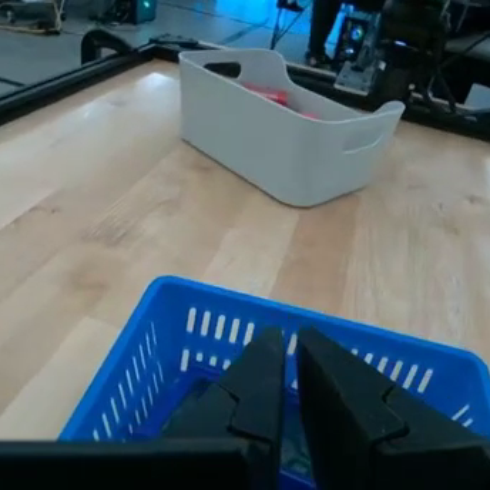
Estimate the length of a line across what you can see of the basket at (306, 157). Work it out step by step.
Physical size ≈ 19.5 cm
Opposite edges: (182, 87), (372, 165)
Size in the image = √((372 - 182)² + (165 - 87)²) = 205 px
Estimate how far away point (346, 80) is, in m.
0.709
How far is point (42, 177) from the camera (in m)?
0.381
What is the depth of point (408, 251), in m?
0.380
